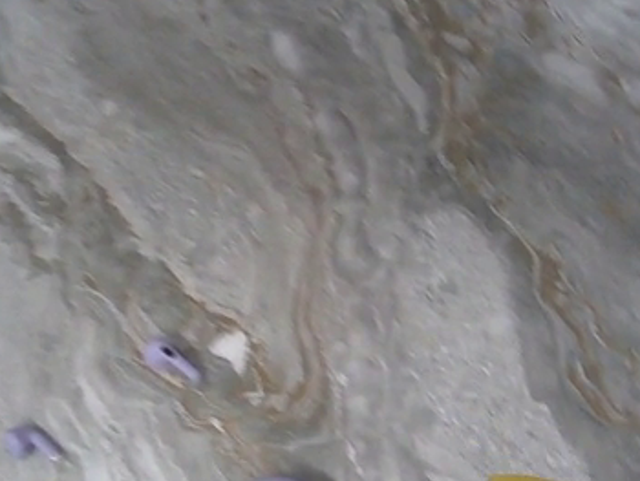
Question: Please verify whether the lens is less than 10 inches from pixel <169, 59>. Return a boolean.
Answer: False

Question: What's the camera depth reading for pixel <266, 337>?
Answer: Its depth is about 13.9 inches.

Question: So how far is pixel <544, 289> from pixel <141, 28>?
Answer: They're about 11.5 inches apart.

